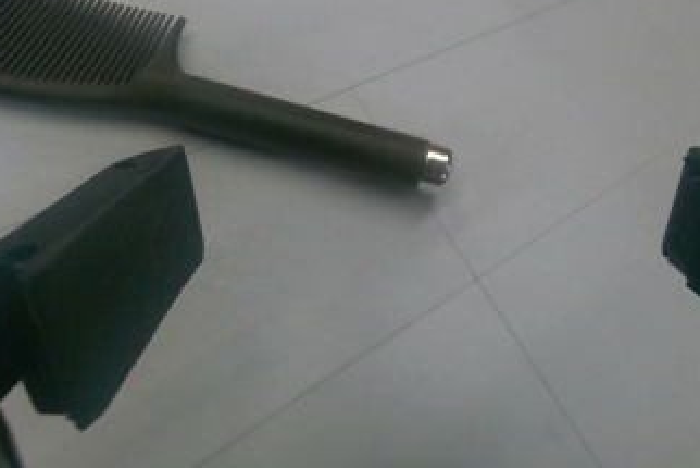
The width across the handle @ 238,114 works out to sixteen millimetres.
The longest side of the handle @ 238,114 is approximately one hundred thirteen millimetres.
